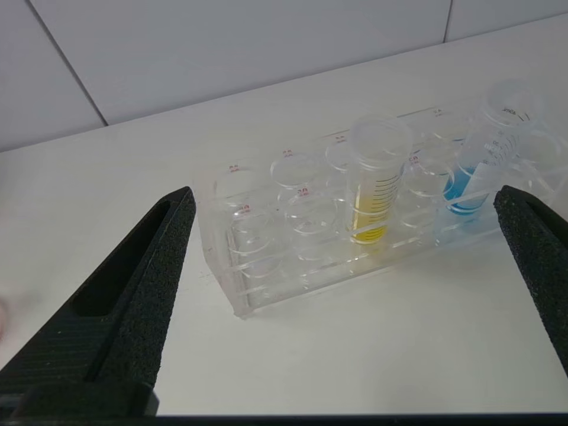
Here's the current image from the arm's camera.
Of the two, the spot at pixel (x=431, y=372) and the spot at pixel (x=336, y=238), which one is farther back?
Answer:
the spot at pixel (x=336, y=238)
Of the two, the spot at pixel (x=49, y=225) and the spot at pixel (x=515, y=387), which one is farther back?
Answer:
the spot at pixel (x=49, y=225)
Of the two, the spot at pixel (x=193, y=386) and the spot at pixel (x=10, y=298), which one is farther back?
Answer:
the spot at pixel (x=10, y=298)
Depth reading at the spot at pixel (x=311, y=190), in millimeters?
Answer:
329 millimeters
